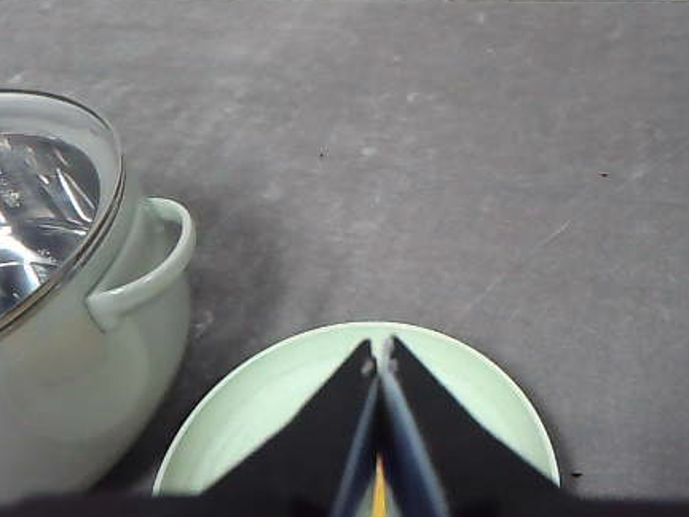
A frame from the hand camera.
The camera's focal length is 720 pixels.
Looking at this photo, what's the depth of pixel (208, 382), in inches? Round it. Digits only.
18
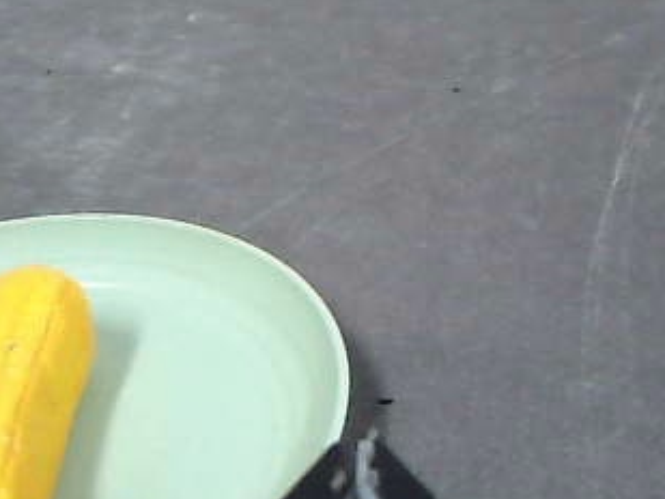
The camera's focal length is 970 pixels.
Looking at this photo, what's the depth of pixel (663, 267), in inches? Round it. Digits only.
15
